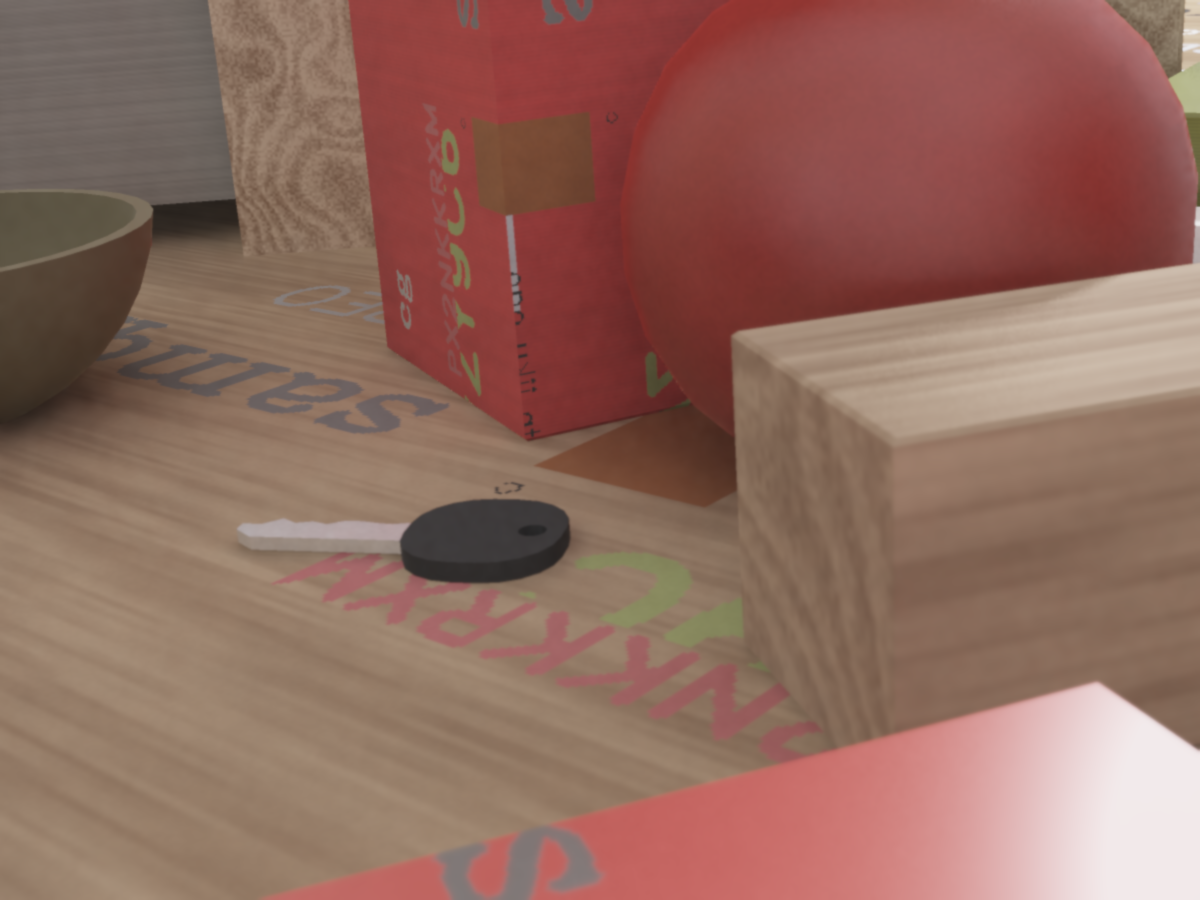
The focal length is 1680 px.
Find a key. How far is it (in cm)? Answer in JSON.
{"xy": [439, 539], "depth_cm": 22.9}
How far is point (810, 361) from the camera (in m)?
0.173
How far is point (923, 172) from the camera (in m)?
0.202
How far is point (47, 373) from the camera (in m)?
0.290
